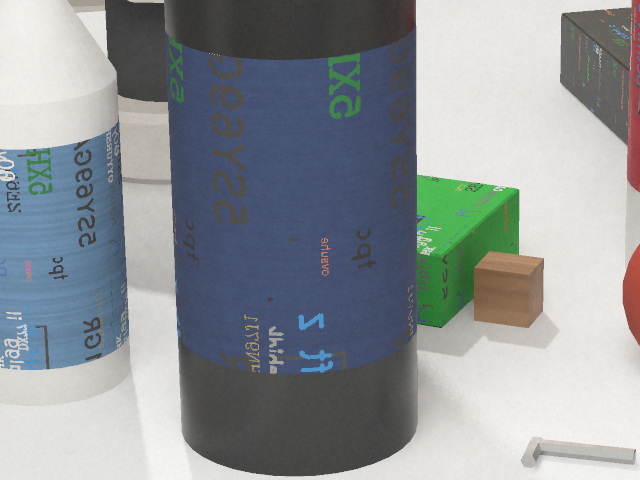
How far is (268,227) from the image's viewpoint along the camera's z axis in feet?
2.87

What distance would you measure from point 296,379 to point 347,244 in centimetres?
5.3

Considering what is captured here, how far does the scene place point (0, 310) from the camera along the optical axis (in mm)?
956

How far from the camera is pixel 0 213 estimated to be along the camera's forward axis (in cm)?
94.1

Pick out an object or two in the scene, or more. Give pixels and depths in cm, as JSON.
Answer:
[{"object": "hex key", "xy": [576, 452], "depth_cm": 91.6}]

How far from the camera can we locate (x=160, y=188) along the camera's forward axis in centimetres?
119.3

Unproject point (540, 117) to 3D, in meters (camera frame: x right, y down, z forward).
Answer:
(0.111, -0.062, 1.281)

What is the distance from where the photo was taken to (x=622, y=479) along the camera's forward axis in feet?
2.96

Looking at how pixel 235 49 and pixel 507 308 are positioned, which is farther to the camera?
pixel 507 308

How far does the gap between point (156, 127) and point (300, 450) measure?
0.31 m

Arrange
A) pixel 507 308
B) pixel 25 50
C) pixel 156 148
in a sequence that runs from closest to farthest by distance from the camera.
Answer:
pixel 25 50, pixel 507 308, pixel 156 148

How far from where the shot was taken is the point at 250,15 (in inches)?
33.43

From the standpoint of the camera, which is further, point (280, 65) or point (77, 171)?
point (77, 171)

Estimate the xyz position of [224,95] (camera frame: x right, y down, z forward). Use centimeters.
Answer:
(-3.2, -4.9, 86.3)

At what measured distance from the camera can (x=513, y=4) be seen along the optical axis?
4.837 feet

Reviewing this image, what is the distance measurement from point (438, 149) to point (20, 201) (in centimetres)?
34.5

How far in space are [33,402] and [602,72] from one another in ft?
1.35

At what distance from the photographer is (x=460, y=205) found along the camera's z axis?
1.07 m
